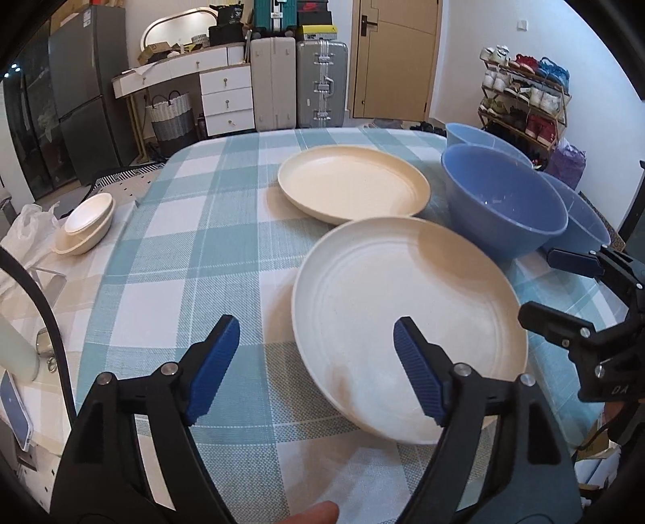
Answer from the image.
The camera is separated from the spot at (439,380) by 6.4 cm.
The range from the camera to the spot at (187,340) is 20.4 cm.
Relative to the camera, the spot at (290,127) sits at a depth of 194.8 cm.
